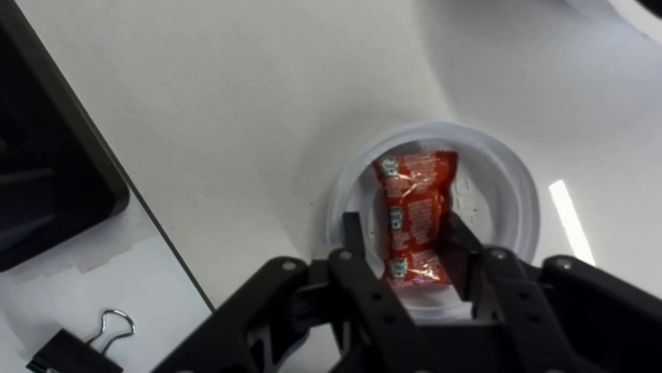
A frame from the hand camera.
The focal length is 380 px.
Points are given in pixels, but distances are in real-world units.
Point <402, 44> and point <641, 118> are 13.0cm apart.
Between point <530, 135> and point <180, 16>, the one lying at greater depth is point <530, 135>.
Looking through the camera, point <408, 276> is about 16.1cm away.
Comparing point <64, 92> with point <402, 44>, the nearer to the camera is point <64, 92>.
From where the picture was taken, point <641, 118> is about 19.2cm away.
